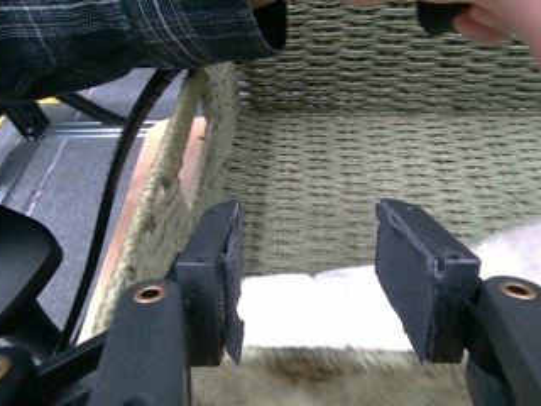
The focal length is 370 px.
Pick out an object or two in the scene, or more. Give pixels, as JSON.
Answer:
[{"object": "cloth", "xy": [318, 308]}]

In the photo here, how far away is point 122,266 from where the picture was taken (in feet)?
0.542

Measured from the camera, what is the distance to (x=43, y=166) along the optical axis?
1.198 m

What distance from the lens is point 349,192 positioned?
0.960 feet

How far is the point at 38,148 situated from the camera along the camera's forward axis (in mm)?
1245

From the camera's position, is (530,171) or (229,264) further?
(530,171)

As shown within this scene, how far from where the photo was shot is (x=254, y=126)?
0.340 metres

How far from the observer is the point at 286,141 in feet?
1.076

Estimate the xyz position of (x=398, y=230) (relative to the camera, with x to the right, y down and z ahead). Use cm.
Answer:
(3.2, 0.7, 9.0)

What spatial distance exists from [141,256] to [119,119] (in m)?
1.232

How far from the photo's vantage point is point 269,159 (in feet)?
1.040

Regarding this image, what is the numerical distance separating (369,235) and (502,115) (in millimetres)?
186

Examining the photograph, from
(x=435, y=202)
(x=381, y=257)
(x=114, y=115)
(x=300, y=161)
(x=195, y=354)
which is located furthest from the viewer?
(x=114, y=115)

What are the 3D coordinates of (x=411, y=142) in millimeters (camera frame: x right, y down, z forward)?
(125, -53, 321)

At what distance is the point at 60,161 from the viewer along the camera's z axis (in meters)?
1.207

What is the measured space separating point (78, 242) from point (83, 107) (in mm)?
468

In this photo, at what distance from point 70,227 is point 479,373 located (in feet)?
3.814

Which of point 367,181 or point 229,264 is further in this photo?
point 367,181
